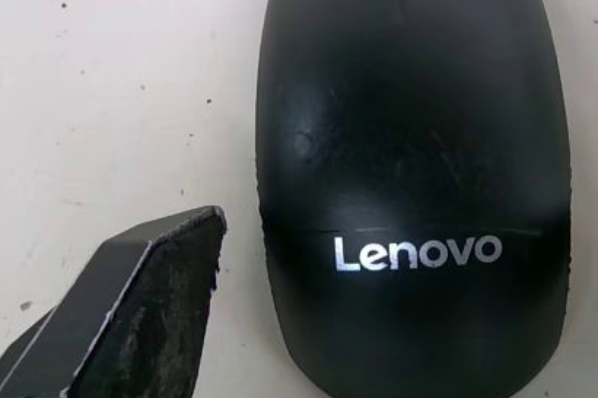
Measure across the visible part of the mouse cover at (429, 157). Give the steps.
Physical span: about 5.4 cm
Edge pixels: (257, 168), (569, 149)
Span in the image = sqrt((569 - 257)^2 + (168 - 149)^2) = 313 px
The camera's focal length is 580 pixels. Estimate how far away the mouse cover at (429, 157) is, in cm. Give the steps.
Distance = focal length * physical span / span in the image = 580 * 5.4 / 313 = 10.0 cm
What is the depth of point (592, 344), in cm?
9.7
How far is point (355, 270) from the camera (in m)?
0.089
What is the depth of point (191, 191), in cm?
11.7
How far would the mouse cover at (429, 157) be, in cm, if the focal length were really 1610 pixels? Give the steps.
Distance = focal length * physical span / span in the image = 1610 * 5.4 / 313 = 27.8 cm
